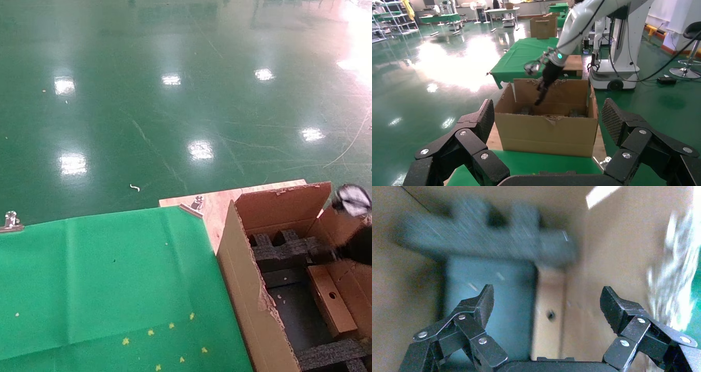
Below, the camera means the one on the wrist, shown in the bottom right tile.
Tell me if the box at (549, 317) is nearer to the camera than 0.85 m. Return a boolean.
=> True
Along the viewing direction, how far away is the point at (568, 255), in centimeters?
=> 27.2
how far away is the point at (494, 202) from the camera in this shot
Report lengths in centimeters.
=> 26.2
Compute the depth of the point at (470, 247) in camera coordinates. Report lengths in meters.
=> 0.254
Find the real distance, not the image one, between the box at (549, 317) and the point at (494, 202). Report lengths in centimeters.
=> 24.4
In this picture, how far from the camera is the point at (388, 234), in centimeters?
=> 21.2
